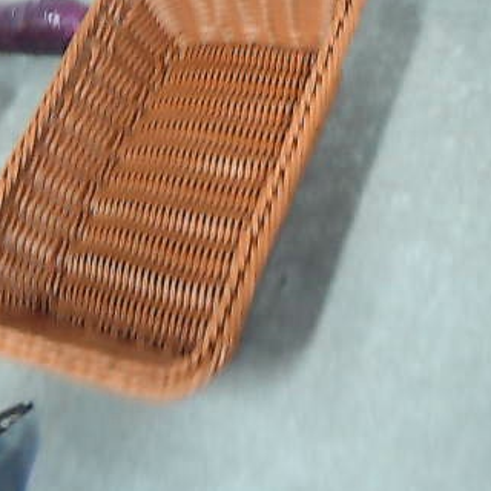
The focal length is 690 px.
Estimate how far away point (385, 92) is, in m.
0.451
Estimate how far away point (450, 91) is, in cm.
43.6
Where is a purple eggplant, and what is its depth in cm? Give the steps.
Location: (40, 25)
Edges: (17, 2), (17, 51)
Apparent size = 51 - 2 = 49 px
True size ≈ 3.7 cm
Distance = focal length × true size / apparent size = 690 × 3.7 / 49 = 52.1 cm
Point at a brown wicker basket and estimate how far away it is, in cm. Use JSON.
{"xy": [112, 258], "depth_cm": 45.1}
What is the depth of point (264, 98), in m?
0.473
